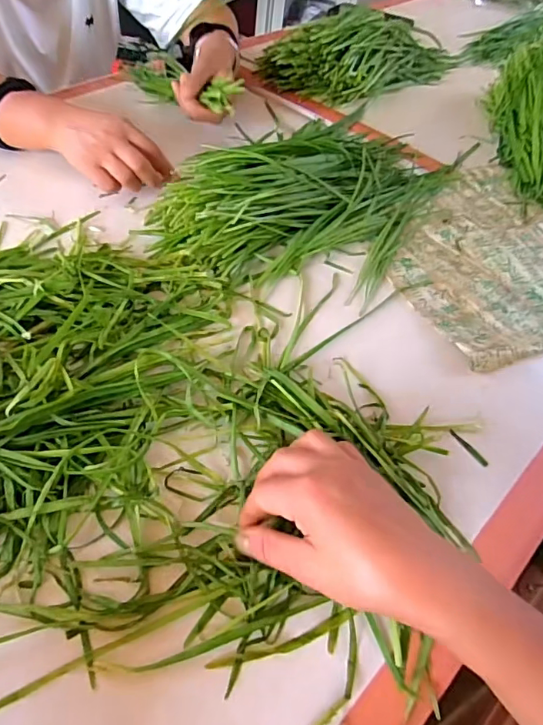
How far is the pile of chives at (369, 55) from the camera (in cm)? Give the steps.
Edge pixels: (261, 78), (431, 34)
Physical size ≈ 28.2 cm
Size in pixels = √((431 - 261)² + (78 - 34)²) = 176 px
Focal length ≈ 490 px
Distance = focal length · physical size / size in pixels = 490 · 28.2 / 176 = 78.5 cm
